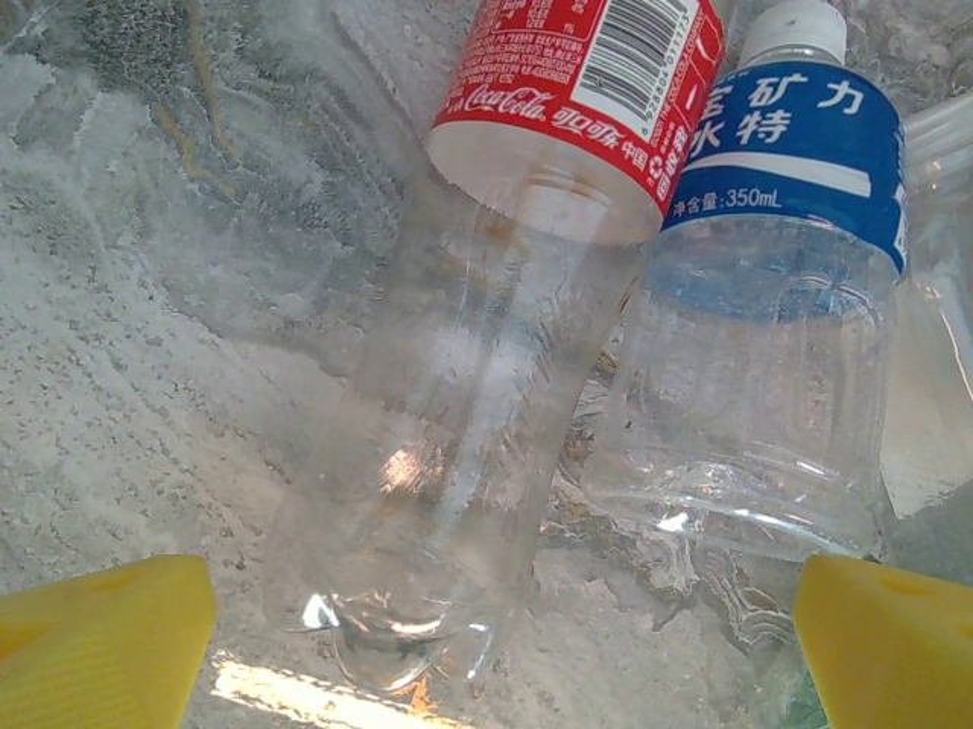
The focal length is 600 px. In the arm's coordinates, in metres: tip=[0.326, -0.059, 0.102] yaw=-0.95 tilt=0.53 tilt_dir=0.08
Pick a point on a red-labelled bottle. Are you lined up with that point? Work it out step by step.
Red-labelled bottle: pixel (472, 424)
Where the gripper would land: (416, 486)
Error right in the picture ≈ 0.016 m
Error up in the picture ≈ 0.018 m
Picture right, in the arm's axes = (cos(yaw), sin(yaw)) = (cos(-0.95), sin(-0.95)) = (0.582, -0.813)
Picture up, in the arm's axes = (-sin(yaw), cos(yaw)) = (0.813, 0.582)
Move = error right × picture right + error up × picture up = 0.016 × (0.582, -0.813) + 0.018 × (0.813, 0.582) = (0.024, -0.003) m
New position = tip + move = (0.326, -0.059) + (0.024, -0.003) = (0.350, -0.062) m
Length of the move = √(0.024² + (-0.003)²) = 0.024 m
Lined up (within 0.02 m)? 0.024 ≥ 0.02, so no
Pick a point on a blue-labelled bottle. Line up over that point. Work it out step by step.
Blue-labelled bottle: pixel (768, 350)
Where the gripper would land: (416, 486)
Error right in the picture ≈ 0.068 m
Error up in the picture ≈ 0.039 m
Picture right, in the arm's axes = (cos(yaw), sin(yaw)) = (cos(-0.95), sin(-0.95)) = (0.582, -0.813)
Picture up, in the arm's axes = (-sin(yaw), cos(yaw)) = (0.813, 0.582)
Move = error right × picture right + error up × picture up = 0.068 × (0.582, -0.813) + 0.039 × (0.813, 0.582) = (0.071, -0.033) m
New position = tip + move = (0.326, -0.059) + (0.071, -0.033) = (0.397, -0.092) m
Length of the move = √(0.071² + (-0.033)²) = 0.078 m
Lined up already (within 0.02 m)? 0.078 ≥ 0.02, so no
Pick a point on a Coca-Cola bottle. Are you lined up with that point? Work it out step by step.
Coca-Cola bottle: pixel (500, 302)
Where the gripper would land: (416, 486)
Error right in the picture ≈ 0.025 m
Error up in the picture ≈ 0.055 m
Picture right, in the arm's axes = (cos(yaw), sin(yaw)) = (cos(-0.95), sin(-0.95)) = (0.582, -0.813)
Picture up, in the arm's axes = (-sin(yaw), cos(yaw)) = (0.813, 0.582)
Move = error right × picture right + error up × picture up = 0.025 × (0.582, -0.813) + 0.055 × (0.813, 0.582) = (0.059, 0.012) m
New position = tip + move = (0.326, -0.059) + (0.059, 0.012) = (0.385, -0.047) m
Length of the move = √(0.059² + 0.012²) = 0.060 m
Lined up (within 0.02 m)? 0.060 ≥ 0.02, so no
